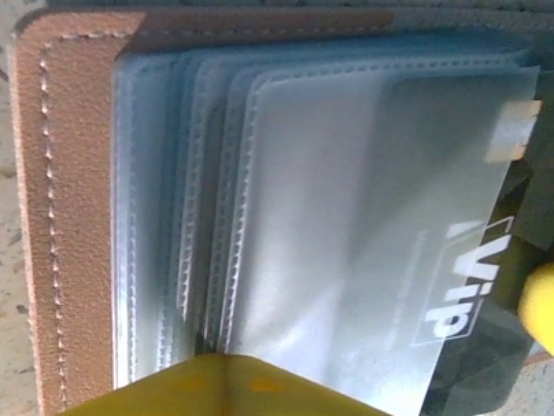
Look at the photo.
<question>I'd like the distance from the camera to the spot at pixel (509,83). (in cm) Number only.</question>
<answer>9.0</answer>
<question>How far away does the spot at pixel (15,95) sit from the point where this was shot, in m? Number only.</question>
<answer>0.060</answer>
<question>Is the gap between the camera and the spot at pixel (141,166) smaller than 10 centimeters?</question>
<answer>yes</answer>
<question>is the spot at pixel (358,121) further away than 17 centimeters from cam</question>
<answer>no</answer>
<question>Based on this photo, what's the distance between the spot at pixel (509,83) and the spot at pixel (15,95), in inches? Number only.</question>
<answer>3.0</answer>
